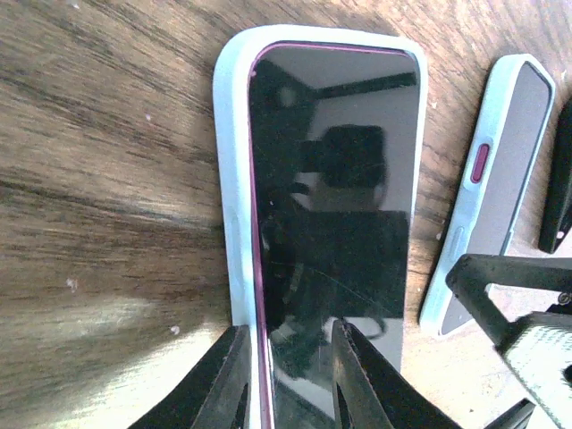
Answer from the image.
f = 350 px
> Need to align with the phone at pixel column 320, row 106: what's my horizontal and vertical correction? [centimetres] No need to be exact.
Slide 1 cm to the right and 6 cm up.
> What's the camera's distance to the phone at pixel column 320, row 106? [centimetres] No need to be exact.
Estimated at 9 cm.
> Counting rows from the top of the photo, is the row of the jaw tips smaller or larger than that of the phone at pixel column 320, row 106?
The row number is larger for the jaw tips.
